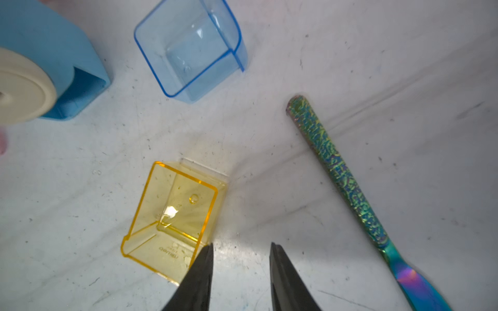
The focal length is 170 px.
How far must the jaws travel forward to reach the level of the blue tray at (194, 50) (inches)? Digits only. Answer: 3.5
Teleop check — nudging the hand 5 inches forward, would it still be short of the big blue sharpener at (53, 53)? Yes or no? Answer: no
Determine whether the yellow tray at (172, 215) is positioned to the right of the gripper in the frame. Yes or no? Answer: no
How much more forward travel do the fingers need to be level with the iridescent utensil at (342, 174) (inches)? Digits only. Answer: 1.4
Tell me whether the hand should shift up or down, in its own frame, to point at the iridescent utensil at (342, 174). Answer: up
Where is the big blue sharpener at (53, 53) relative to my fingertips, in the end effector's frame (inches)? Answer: left: 4.4, up: 3.6, forward: 2.1
